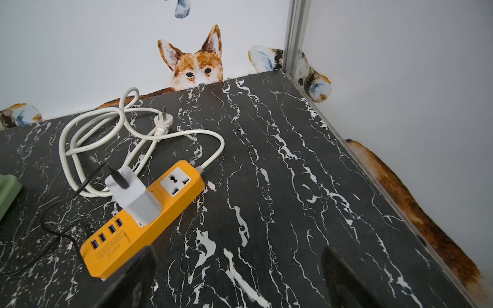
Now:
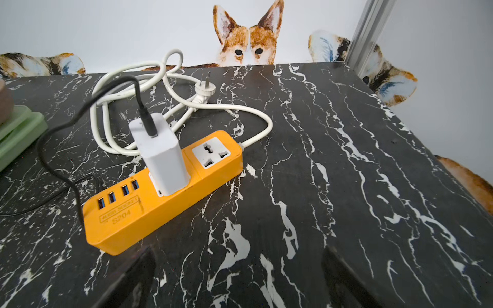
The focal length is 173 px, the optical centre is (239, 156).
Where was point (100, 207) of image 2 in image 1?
[94, 247]
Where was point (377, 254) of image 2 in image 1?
[301, 227]
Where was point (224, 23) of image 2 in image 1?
[170, 53]
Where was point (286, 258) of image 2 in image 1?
[241, 246]
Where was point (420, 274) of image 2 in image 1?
[326, 233]
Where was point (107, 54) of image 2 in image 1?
[61, 98]
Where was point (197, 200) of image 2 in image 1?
[172, 220]
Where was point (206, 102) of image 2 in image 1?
[166, 131]
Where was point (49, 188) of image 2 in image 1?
[42, 241]
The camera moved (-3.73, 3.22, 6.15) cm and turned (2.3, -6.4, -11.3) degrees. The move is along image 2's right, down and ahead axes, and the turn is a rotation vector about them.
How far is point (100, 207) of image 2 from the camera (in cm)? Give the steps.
Same point in image 1: (94, 247)
Lens distortion: small, but non-square pixels can throw off triangulation
Depth ≈ 16.0 cm
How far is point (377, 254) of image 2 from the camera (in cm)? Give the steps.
Same point in image 1: (301, 227)
Lens distortion: small, but non-square pixels can throw off triangulation
Depth ≈ 15.6 cm
